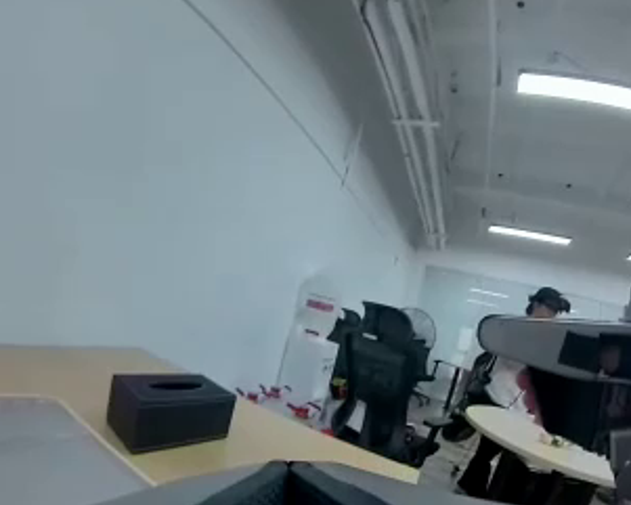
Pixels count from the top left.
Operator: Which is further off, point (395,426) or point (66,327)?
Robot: Point (395,426).
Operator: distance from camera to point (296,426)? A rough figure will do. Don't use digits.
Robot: Sixty-nine centimetres.
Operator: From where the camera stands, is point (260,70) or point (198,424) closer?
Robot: Point (198,424).
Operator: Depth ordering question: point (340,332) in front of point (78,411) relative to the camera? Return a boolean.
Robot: False
